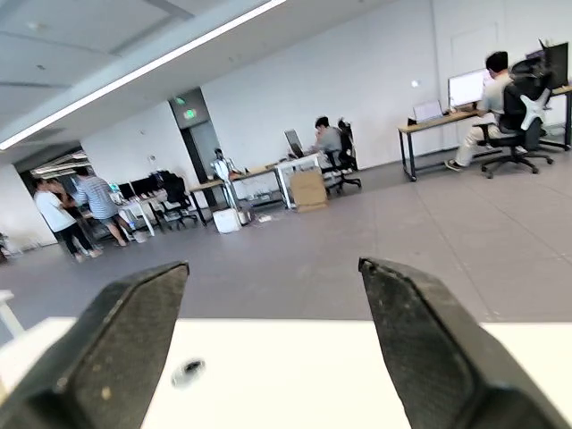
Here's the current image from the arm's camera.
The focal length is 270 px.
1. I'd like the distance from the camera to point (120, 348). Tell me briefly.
From where the picture was taken, point (120, 348) is about 6.2 cm away.
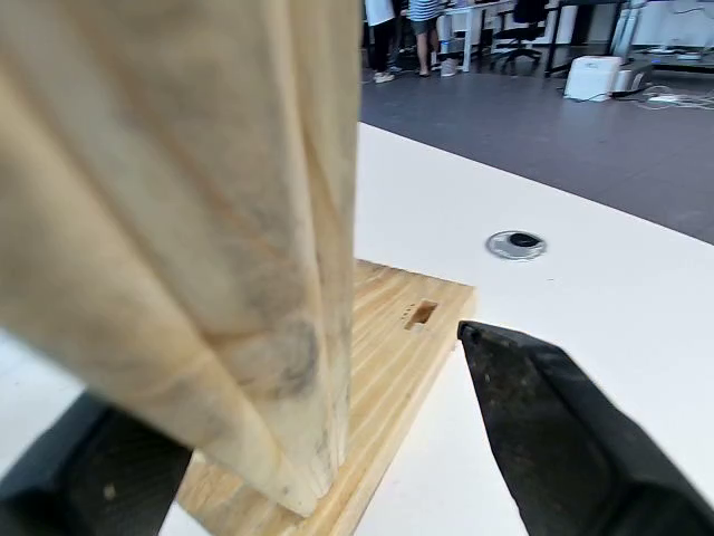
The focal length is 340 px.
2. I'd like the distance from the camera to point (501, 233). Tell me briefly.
From where the picture was taken, point (501, 233) is about 36.5 cm away.
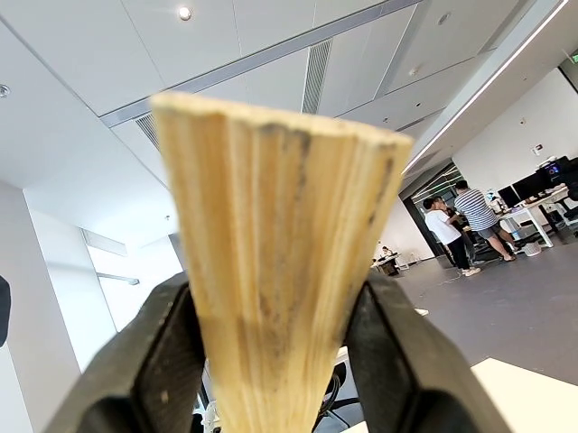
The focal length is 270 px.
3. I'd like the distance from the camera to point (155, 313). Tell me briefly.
From where the picture was taken, point (155, 313) is about 6.4 cm away.
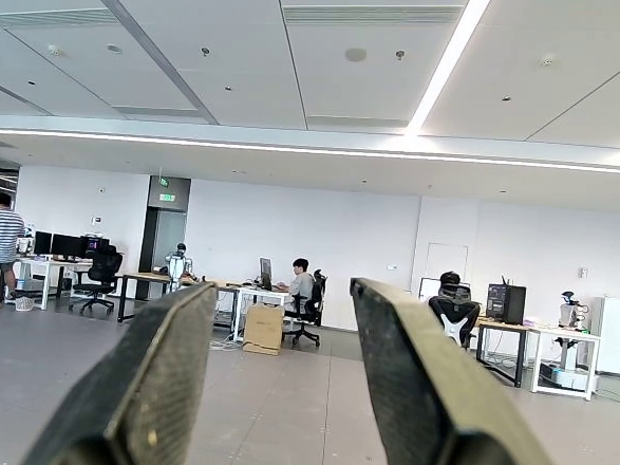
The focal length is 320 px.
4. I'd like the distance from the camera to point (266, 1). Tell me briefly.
From where the picture was taken, point (266, 1) is about 185.5 cm away.
